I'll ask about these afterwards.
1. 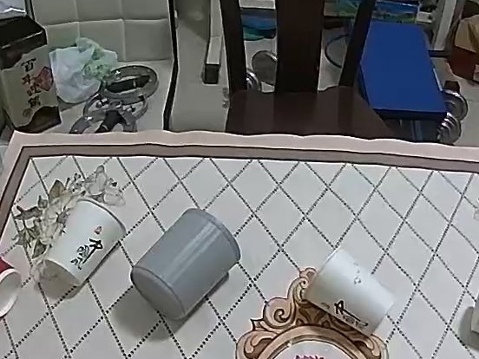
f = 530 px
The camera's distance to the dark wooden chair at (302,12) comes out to 123.2 cm.
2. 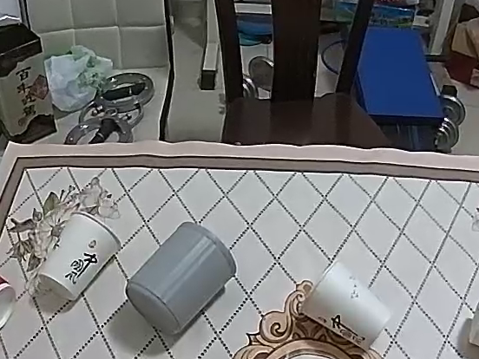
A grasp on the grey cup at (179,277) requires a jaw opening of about 8.5 cm.
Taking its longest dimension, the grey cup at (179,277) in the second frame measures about 12.0 cm.
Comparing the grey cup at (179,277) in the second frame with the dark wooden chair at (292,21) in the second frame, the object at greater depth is the dark wooden chair.
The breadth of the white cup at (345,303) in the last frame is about 6.2 cm.
